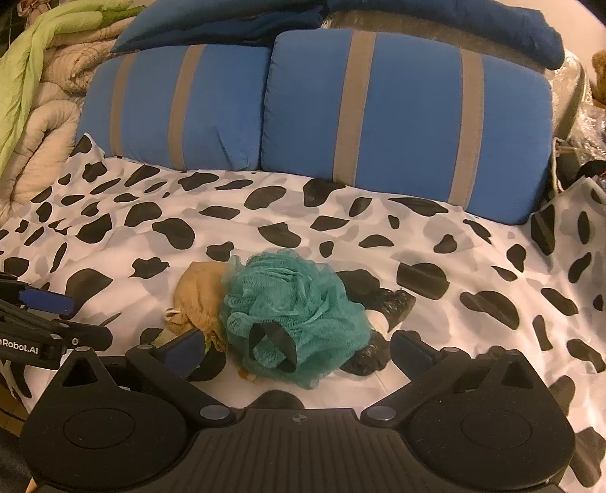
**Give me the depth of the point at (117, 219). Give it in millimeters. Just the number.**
435

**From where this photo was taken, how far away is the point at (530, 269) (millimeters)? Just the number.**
347

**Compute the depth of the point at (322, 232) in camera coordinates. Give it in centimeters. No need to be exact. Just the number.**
42

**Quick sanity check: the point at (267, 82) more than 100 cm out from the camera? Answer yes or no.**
No

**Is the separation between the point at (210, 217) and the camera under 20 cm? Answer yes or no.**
No

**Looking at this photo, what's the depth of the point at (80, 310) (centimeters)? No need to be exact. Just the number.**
29

